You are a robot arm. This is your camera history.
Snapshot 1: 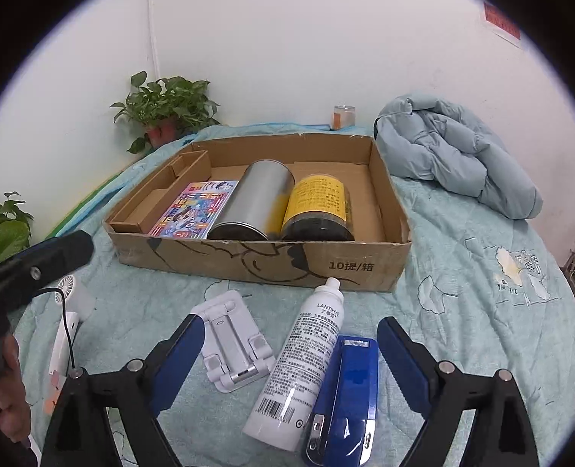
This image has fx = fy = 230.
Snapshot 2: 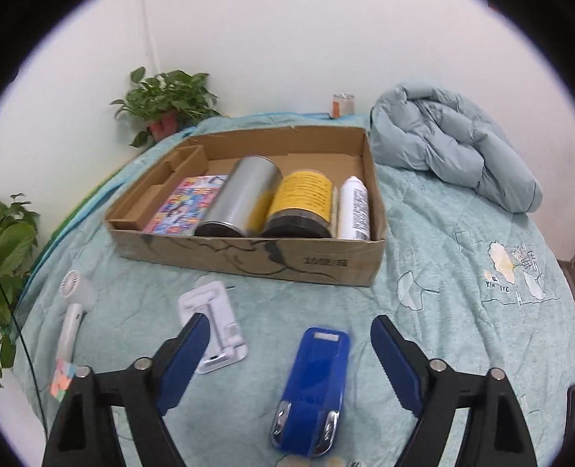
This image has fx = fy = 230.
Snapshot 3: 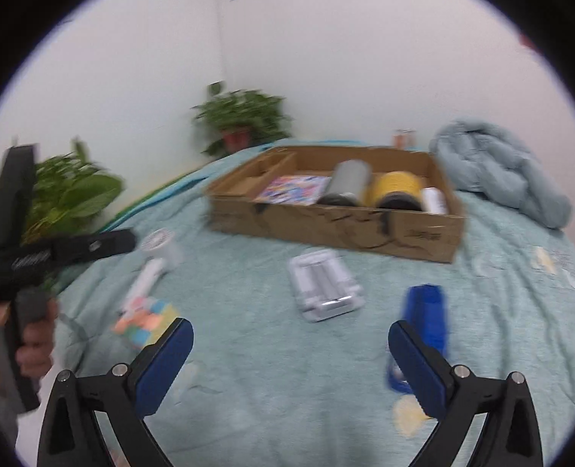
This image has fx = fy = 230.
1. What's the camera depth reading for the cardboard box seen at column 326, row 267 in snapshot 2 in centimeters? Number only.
24.2
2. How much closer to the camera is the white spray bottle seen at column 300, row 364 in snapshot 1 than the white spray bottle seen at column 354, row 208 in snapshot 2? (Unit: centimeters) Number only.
12.5
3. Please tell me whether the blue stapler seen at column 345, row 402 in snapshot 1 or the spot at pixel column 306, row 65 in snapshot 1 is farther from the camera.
spot at pixel column 306, row 65 in snapshot 1
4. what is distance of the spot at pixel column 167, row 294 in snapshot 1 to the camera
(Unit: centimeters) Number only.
25.9
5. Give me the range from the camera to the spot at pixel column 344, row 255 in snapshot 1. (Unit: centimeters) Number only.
21.6
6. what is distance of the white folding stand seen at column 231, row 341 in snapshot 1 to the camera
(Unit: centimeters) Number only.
19.3
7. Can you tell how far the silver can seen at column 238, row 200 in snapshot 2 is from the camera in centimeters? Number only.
26.7
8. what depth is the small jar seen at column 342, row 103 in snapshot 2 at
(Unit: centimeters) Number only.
71.3
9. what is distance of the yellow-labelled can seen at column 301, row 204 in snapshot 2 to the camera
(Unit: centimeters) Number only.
23.9
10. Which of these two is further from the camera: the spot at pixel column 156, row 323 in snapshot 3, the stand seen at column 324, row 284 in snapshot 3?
stand seen at column 324, row 284 in snapshot 3
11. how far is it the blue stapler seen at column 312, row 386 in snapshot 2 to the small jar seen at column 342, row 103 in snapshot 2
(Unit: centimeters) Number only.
81.9
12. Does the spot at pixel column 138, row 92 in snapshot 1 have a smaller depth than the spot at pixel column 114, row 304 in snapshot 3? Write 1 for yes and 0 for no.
0
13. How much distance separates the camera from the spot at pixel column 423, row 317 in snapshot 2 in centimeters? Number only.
21.1
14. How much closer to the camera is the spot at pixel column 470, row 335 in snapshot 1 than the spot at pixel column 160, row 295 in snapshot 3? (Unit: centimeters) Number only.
10.5
